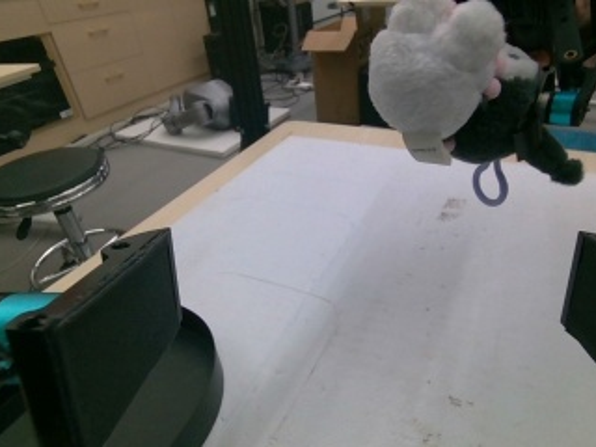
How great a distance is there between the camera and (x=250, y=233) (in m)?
0.451

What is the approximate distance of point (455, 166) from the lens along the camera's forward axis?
53.4 centimetres

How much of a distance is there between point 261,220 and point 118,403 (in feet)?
1.322

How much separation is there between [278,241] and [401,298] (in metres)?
0.150

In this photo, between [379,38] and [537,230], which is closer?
[379,38]

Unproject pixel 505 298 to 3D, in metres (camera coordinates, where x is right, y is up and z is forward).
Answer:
(0.177, -0.064, 0.330)

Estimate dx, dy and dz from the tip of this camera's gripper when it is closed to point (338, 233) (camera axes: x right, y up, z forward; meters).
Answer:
(0.025, -0.004, 0.321)

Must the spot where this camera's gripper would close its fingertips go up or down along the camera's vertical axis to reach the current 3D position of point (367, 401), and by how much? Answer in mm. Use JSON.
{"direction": "down", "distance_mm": 113}

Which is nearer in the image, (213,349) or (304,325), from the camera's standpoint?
(213,349)

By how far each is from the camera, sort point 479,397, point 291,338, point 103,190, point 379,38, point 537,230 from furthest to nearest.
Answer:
1. point 103,190
2. point 537,230
3. point 291,338
4. point 479,397
5. point 379,38

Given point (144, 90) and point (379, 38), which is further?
point (144, 90)

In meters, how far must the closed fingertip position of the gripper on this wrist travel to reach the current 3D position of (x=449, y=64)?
0.077

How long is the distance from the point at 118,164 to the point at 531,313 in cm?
230.7

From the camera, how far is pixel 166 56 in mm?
3061

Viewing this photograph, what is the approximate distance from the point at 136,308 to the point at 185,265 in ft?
1.159

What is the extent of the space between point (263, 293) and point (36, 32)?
262.8 cm

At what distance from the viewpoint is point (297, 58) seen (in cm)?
351.4

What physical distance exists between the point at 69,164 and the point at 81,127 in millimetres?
1736

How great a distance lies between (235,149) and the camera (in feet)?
7.354

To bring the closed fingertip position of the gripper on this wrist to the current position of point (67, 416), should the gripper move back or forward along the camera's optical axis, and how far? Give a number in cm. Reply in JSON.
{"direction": "back", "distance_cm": 5.5}

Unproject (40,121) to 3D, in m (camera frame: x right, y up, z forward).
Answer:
(-1.515, 0.600, 2.498)

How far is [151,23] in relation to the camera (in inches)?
113.66

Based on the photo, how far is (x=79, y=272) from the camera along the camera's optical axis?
1.491 ft

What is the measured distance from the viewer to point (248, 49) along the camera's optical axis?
1.365 m

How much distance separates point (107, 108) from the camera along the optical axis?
2762 millimetres

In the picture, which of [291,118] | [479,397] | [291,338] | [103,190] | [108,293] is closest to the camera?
[108,293]

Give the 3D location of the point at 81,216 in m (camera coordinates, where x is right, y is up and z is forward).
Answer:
(-0.942, 0.029, 1.838)
